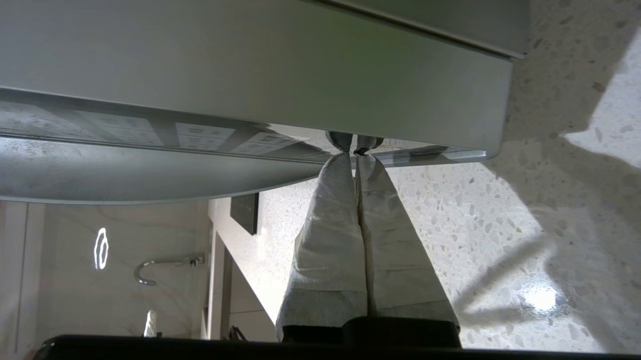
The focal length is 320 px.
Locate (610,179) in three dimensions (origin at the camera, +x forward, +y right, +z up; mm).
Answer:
(98, 89, 0)

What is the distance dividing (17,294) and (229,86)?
154.4cm

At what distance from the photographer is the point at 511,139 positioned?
128 millimetres

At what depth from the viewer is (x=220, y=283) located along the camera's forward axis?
1.243 m

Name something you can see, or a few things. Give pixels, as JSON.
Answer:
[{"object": "button panel", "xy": [205, 136]}]

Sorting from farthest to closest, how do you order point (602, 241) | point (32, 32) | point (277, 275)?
1. point (277, 275)
2. point (602, 241)
3. point (32, 32)

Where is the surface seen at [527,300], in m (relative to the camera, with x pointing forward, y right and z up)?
(0.120, 0.078, -0.045)

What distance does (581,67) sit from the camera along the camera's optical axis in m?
0.106

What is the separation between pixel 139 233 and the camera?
1.329 metres

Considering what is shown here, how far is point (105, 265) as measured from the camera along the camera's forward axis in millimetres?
1272

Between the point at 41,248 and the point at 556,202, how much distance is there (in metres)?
1.569

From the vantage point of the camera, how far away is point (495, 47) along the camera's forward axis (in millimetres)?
93

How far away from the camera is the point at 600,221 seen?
0.328 ft

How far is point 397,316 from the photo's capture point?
0.229ft

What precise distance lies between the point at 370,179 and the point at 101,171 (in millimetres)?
117

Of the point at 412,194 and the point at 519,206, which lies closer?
the point at 519,206

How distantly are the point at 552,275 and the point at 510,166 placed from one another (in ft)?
0.140

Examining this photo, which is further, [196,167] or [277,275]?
[277,275]
